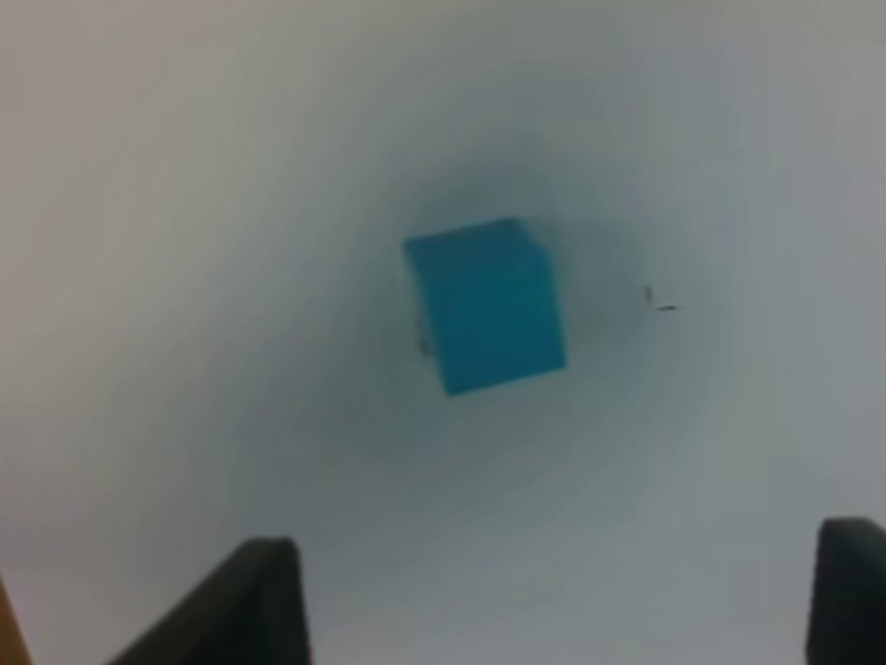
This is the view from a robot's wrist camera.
fingertip-to-blue block seen at (484, 327) lateral offset:
0.7 cm left.
TCP to the blue block seen at (484, 327) along tool axis:
17.8 cm.
